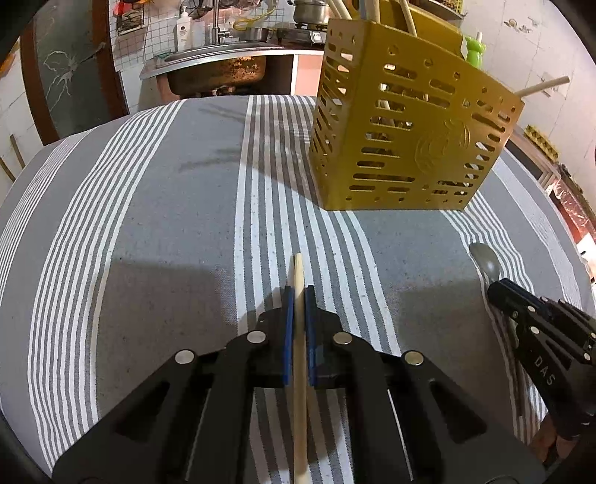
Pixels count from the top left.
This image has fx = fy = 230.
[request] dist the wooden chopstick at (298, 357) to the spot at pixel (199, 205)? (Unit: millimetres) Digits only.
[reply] 116
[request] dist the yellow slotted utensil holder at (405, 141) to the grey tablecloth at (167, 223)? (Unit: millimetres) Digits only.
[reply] 161
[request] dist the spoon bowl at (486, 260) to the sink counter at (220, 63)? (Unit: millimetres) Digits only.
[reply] 991
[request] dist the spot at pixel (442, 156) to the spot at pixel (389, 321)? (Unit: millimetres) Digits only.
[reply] 112
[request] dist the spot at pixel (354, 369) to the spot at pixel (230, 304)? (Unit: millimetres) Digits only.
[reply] 73
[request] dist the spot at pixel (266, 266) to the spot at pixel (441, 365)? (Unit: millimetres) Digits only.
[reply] 119
